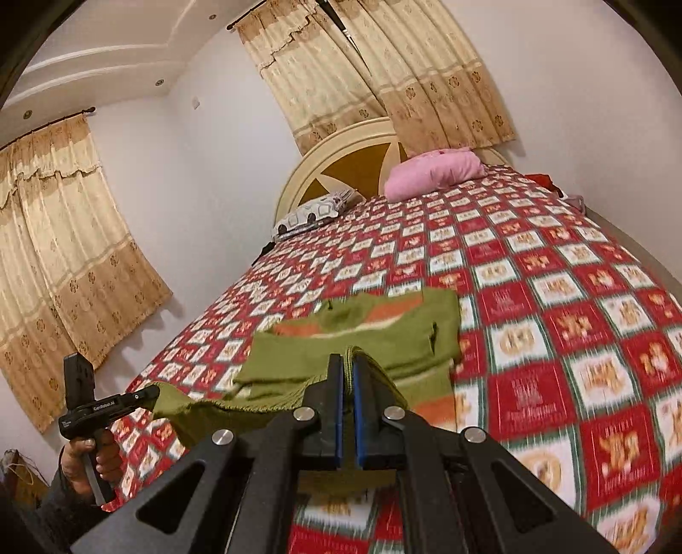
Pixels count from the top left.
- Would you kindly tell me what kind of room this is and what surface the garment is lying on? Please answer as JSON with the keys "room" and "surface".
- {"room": "bedroom", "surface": "bed with a patterned cover"}
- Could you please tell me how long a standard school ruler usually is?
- A standard school ruler is usually about 30 centimetres long.
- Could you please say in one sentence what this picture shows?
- A gripper is pinching a green garment with orange stripes that lies on a bed, while a hand at the left holds another gripper device.
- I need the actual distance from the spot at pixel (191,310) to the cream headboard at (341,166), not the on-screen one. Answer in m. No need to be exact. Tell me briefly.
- Just about 1.6m.
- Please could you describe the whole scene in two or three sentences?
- The photo shows a bedroom with white walls, patterned beige curtains and a bed with a red and white checked cover. Pillows rest near the curved headboard, and a green garment with orange stripes is spread on the bed. Dark gripper jaws in the foreground hold part of the garment, and a hand at the left holds a second black device.
